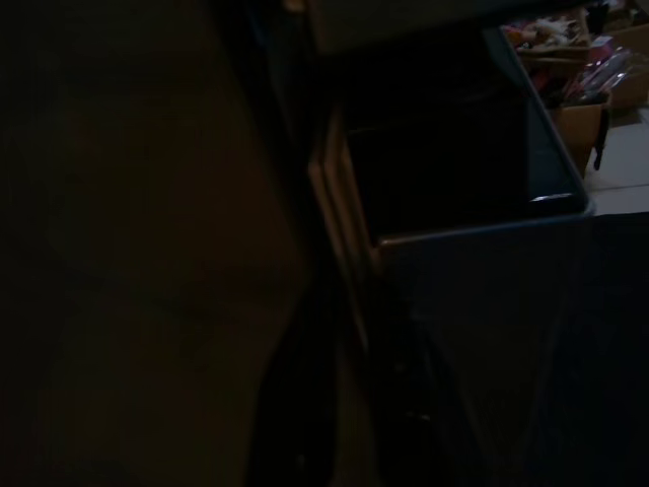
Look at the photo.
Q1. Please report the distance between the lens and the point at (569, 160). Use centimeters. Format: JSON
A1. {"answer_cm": 9}

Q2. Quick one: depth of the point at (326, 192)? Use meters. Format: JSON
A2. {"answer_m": 0.08}

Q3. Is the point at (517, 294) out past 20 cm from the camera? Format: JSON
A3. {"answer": false}

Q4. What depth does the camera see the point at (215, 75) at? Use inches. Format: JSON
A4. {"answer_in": 3}

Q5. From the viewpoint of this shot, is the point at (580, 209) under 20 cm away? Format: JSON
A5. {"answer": true}

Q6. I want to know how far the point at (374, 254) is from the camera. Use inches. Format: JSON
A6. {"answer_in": 4}

